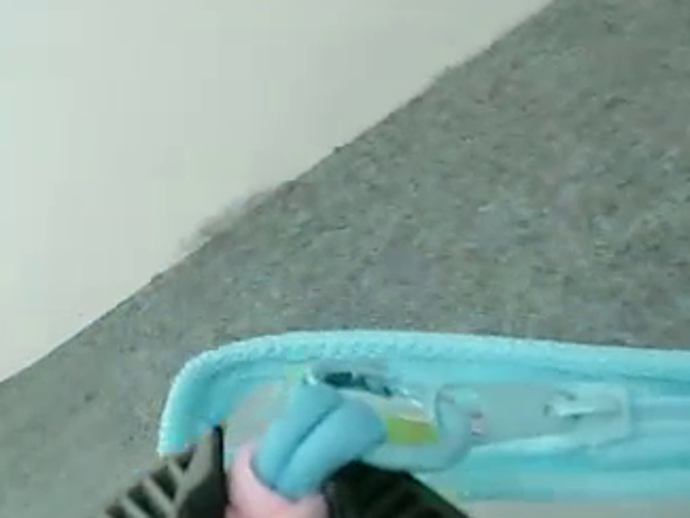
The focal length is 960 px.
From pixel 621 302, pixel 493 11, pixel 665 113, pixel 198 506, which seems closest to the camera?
pixel 198 506

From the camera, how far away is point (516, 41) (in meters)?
0.566

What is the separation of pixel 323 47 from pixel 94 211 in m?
0.152

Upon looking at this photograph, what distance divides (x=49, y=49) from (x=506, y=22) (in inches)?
10.31

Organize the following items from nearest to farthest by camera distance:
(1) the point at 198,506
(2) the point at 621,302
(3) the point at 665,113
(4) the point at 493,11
(1) the point at 198,506 → (2) the point at 621,302 → (3) the point at 665,113 → (4) the point at 493,11

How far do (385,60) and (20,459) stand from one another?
29.6 cm

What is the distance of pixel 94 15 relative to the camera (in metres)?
0.453

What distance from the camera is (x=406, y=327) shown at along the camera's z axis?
0.454 metres

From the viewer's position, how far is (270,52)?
19.90 inches

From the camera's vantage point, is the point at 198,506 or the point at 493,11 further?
the point at 493,11

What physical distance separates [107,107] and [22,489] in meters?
0.201

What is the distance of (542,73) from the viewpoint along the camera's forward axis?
21.19 inches

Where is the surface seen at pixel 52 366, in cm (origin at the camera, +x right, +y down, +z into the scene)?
(-16.9, 6.2, 54.6)

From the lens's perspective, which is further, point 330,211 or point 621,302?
point 330,211

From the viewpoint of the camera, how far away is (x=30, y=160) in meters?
0.480

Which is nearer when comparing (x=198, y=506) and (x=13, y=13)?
(x=198, y=506)

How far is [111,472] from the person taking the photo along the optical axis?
47.0 cm

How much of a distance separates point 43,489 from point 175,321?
0.366 feet

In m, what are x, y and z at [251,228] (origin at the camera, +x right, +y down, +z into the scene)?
(-0.054, -0.018, 0.555)

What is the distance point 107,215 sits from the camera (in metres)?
0.518

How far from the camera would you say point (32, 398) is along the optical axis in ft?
1.753

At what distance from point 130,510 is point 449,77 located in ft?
1.607

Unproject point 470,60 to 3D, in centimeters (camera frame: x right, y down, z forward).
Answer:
(7.3, -11.6, 56.9)
